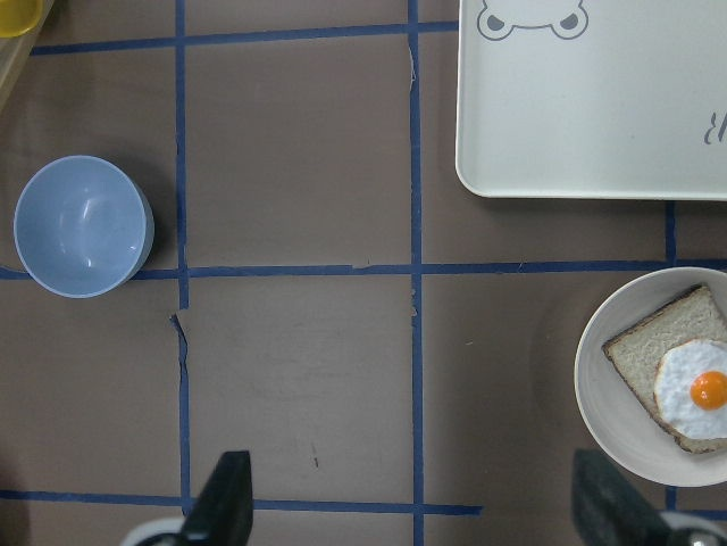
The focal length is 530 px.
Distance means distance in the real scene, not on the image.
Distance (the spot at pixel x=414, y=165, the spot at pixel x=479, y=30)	14 centimeters
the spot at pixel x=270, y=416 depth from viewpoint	54 centimeters
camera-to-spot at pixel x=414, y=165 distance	52 centimeters
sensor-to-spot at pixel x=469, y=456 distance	52 centimeters
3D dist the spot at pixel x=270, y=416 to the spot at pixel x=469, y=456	20 centimeters
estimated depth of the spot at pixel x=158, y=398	55 centimeters
